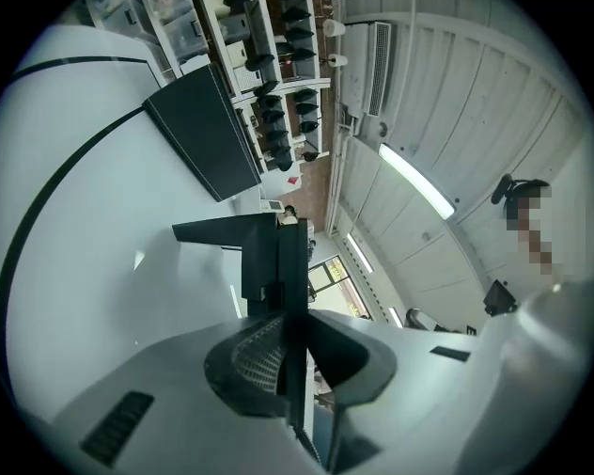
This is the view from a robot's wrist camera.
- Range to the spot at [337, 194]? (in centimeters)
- ~361.8 centimeters
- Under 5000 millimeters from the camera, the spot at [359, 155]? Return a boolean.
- true
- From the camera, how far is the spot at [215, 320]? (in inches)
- ~5.2 inches
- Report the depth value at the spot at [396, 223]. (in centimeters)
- ~250.7 centimeters
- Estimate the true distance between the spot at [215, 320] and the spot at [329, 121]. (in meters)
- ~3.256 meters
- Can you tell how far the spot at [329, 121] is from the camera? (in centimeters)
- ~227.9 centimeters
